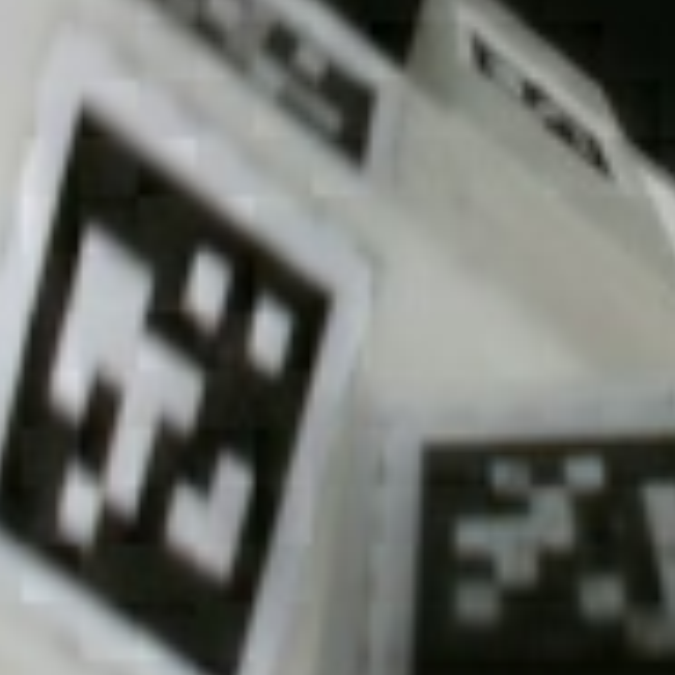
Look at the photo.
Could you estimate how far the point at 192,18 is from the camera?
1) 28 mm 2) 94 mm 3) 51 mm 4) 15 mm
2
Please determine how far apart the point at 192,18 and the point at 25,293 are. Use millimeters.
17 mm
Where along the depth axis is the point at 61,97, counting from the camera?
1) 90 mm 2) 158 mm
1
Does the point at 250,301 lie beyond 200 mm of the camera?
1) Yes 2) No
2
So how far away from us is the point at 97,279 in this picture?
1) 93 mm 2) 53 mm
1
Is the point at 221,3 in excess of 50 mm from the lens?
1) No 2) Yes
2
